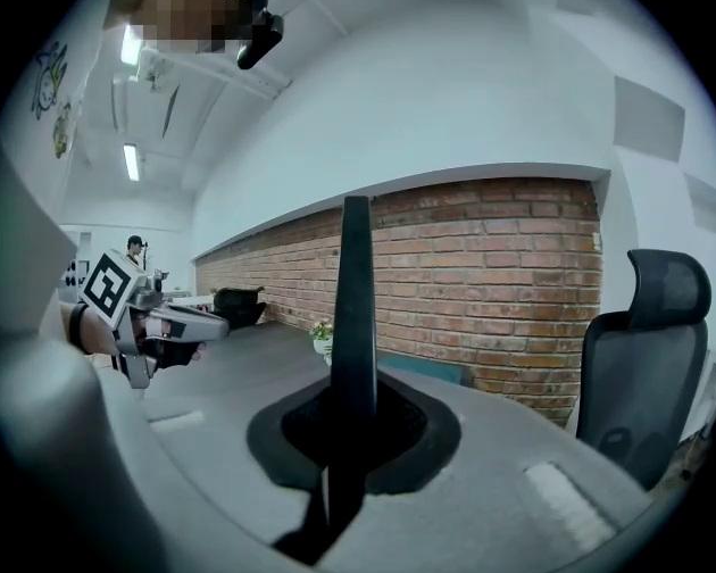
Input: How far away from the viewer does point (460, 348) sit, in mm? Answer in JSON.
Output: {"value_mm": 564}
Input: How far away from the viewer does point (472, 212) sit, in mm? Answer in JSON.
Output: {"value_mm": 515}
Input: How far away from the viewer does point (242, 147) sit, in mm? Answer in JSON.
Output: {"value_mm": 1280}
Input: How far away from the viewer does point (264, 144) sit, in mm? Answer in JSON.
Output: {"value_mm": 1013}
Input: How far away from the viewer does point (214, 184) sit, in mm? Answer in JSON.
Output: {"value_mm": 1832}
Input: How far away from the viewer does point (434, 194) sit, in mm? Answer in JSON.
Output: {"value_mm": 578}
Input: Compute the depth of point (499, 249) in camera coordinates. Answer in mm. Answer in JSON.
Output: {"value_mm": 478}
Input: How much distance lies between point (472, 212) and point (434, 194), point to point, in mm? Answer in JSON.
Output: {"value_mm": 155}
